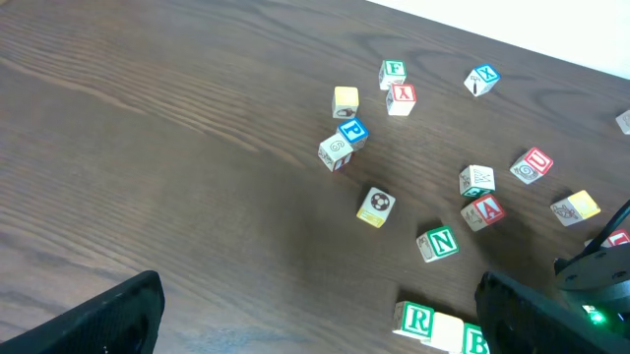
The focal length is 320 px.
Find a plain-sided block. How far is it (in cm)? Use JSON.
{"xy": [475, 176], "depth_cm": 38.2}
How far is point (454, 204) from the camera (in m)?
0.398
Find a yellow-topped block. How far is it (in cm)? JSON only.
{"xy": [581, 200], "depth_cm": 38.0}
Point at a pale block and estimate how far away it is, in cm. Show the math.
Position in the image: (379, 202)
Edge pixels: (368, 222), (384, 192)
Apparent size = √((384 - 368)² + (222 - 192)²) = 34 px
Physical size ≈ 3.8 cm
Distance = focal length × physical size / apparent size = 320 × 3.8 / 34 = 35.8 cm
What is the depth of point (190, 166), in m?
0.388
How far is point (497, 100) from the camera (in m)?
0.479
